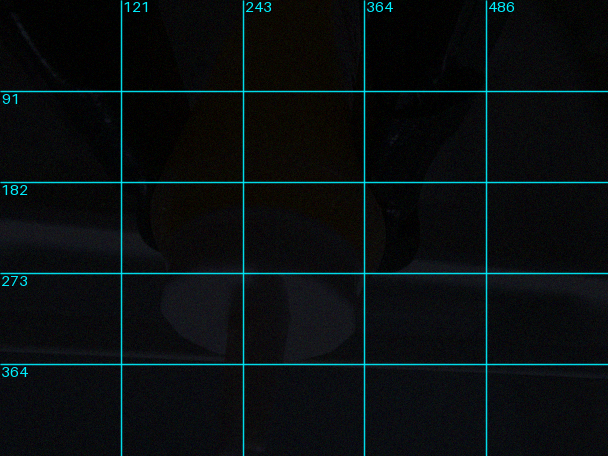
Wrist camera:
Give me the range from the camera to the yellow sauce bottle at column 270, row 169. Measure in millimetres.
Judging by eye, the yellow sauce bottle at column 270, row 169 is 60mm from the camera.
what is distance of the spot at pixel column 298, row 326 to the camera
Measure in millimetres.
The camera's distance to the spot at pixel column 298, row 326 comes out to 64mm.
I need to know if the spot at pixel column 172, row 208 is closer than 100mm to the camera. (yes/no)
yes
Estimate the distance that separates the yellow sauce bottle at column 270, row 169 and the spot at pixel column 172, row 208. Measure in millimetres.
Measured in 3D, the distance from the yellow sauce bottle at column 270, row 169 to the spot at pixel column 172, row 208 is 19mm.
